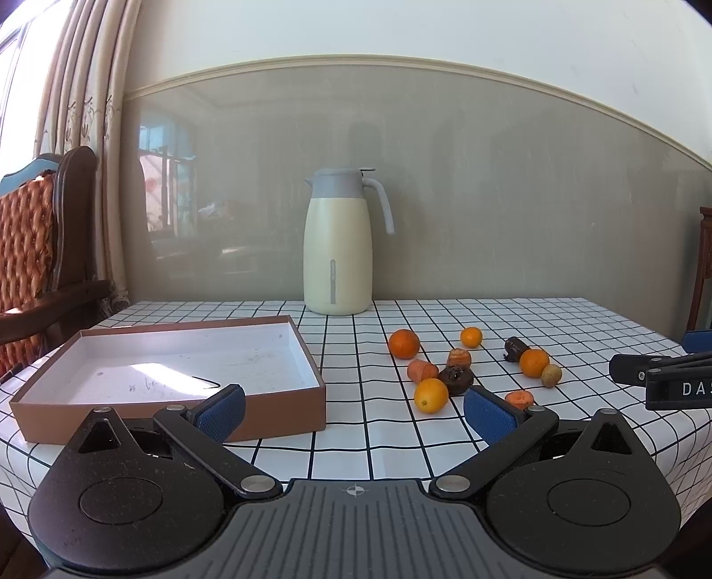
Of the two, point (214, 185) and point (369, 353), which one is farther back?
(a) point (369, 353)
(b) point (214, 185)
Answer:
(b) point (214, 185)
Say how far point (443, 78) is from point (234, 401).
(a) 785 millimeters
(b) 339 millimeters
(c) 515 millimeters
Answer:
(a) 785 millimeters
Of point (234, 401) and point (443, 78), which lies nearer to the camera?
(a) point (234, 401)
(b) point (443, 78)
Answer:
(a) point (234, 401)
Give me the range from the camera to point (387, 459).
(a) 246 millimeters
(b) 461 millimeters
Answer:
(a) 246 millimeters
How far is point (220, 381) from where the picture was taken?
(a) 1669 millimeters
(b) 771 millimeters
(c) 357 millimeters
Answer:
(c) 357 millimeters
